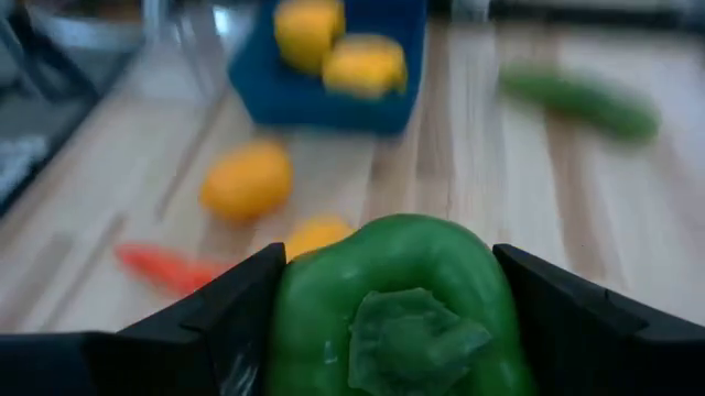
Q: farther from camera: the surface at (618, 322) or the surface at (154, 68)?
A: The surface at (154, 68)
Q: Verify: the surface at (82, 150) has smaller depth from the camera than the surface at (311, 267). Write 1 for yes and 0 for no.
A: 0
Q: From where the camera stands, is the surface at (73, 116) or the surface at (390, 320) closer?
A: The surface at (390, 320)
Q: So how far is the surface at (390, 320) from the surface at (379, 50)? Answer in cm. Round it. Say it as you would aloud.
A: Thirty-two centimetres
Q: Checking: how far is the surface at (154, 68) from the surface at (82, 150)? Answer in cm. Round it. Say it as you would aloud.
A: Fifteen centimetres
